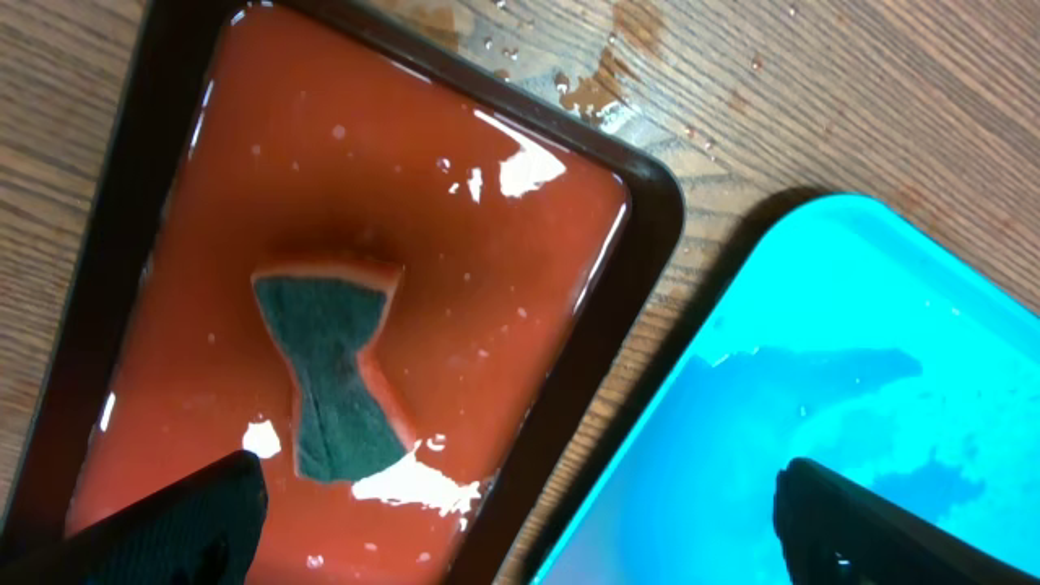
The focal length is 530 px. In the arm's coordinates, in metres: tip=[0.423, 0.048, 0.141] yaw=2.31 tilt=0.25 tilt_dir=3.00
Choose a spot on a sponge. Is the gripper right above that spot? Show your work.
Sponge: at (322, 294)
Going straight down, the gripper lands at: (455, 277)
Offset right in the image ≈ -0.050 m
Offset up in the image ≈ 0.003 m
Image right, in the arm's axes = (cos(yaw), sin(yaw)) = (cos(2.31), sin(2.31)) = (-0.674, 0.739)
Image up, in the arm's axes = (-sin(yaw), cos(yaw)) = (-0.739, -0.674)
Move = offset right × image right + offset up × image up = -0.050 × (-0.674, 0.739) + 0.003 × (-0.739, -0.674) = (0.031, -0.039) m
Goal = tip + move = (0.423, 0.048) + (0.031, -0.039) = (0.454, 0.009) m
Distance to move = √(0.031² + (-0.039)²) = 0.050 m
Lined up (within 0.02 m)? 0.050 ≥ 0.02, so no
